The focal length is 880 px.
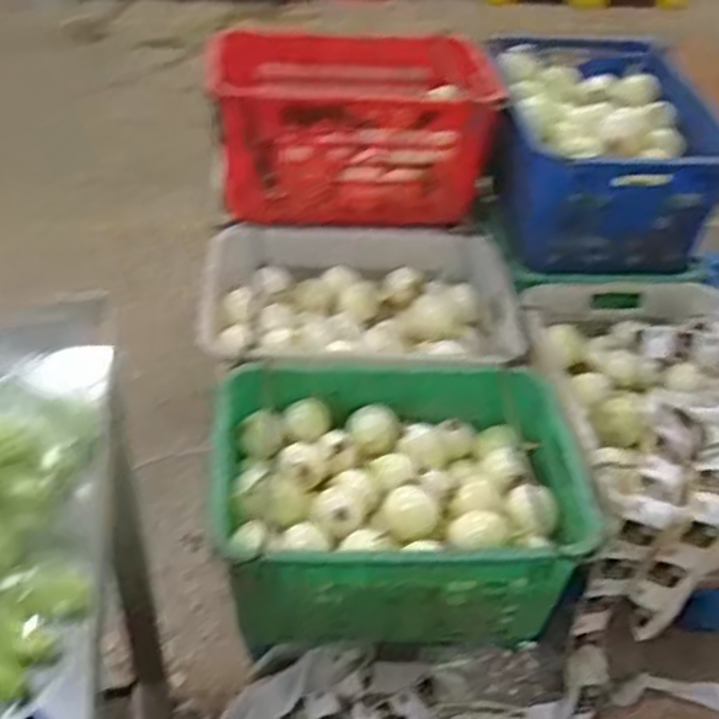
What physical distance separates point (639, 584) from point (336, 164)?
3.226ft

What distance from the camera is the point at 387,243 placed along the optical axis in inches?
67.62

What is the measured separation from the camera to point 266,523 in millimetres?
1246

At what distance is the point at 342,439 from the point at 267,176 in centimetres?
54.2

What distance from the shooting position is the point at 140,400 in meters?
1.807

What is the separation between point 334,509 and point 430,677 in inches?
12.93

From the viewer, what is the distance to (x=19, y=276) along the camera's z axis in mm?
1917

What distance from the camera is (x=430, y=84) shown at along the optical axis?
71.73 inches

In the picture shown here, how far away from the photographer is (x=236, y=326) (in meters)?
1.535

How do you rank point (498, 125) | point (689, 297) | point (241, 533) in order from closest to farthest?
1. point (241, 533)
2. point (689, 297)
3. point (498, 125)

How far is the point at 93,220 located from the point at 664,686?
167.5cm

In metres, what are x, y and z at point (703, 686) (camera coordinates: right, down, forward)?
(0.570, 0.542, 1.454)

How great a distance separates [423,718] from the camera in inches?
52.71

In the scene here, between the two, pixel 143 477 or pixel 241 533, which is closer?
pixel 241 533

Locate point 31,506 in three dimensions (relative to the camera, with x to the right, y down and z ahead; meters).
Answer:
(-0.257, 0.115, 0.675)

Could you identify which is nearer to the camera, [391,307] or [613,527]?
[613,527]

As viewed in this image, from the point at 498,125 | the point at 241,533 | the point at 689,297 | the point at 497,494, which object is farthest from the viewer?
the point at 498,125

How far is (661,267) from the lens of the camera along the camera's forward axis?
167.8 centimetres

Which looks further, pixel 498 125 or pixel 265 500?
pixel 498 125

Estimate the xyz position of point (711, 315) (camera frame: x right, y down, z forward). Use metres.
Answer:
(0.629, -0.077, 1.608)

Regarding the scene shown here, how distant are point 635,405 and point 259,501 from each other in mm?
654

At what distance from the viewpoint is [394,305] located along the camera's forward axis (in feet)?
5.574

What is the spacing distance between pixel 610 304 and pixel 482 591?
0.655 metres
